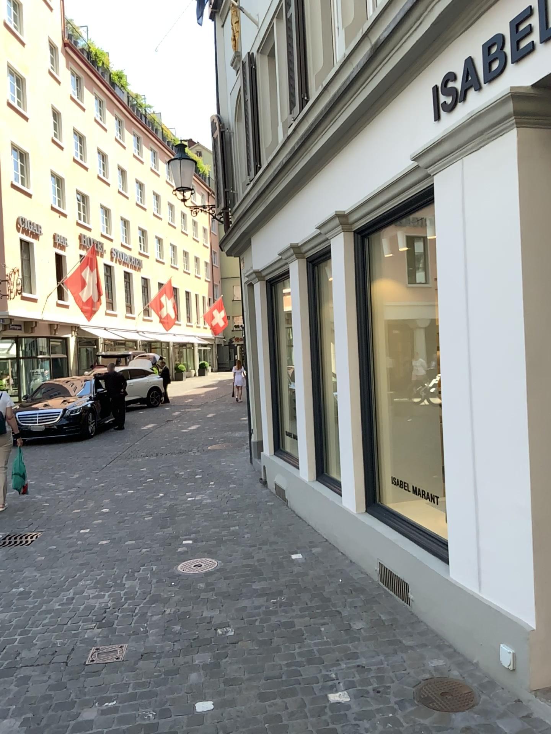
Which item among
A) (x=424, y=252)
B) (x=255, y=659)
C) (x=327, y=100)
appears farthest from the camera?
(x=424, y=252)

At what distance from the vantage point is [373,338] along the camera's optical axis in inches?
189

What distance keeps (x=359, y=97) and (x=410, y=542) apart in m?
2.80

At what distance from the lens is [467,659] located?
314cm

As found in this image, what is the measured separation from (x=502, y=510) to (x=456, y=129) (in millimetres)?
1829

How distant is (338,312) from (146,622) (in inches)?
103

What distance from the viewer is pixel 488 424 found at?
297 cm

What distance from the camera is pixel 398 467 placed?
4.87 m

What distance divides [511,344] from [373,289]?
84.3 inches

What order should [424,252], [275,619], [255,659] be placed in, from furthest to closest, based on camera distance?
[424,252] → [275,619] → [255,659]

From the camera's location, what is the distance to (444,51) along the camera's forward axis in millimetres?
3137

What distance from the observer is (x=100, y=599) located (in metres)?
4.31

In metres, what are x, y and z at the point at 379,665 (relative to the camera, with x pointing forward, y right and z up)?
(3.15, 0.52, -1.54)

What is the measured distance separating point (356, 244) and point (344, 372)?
1.01 m

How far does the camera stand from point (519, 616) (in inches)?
108

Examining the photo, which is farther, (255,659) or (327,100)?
(327,100)

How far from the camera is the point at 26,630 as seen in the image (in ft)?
12.8

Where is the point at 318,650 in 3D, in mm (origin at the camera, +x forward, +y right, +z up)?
(3342, 228, -1558)

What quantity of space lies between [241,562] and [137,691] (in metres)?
1.86

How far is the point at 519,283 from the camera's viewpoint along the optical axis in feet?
8.71

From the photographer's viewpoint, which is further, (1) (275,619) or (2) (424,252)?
(2) (424,252)

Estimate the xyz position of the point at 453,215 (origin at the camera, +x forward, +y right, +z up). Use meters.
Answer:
(3.08, 0.89, 0.75)

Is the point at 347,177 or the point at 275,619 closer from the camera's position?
the point at 275,619
